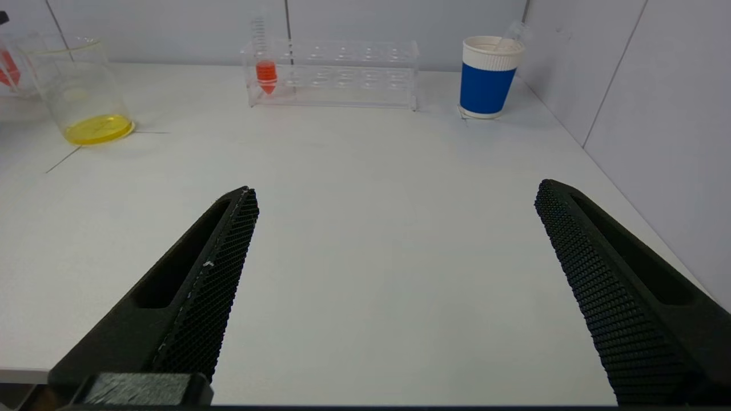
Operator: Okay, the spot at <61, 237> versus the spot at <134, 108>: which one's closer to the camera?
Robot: The spot at <61, 237>
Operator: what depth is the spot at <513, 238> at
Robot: 320 millimetres
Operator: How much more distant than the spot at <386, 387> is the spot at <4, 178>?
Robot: 159 millimetres
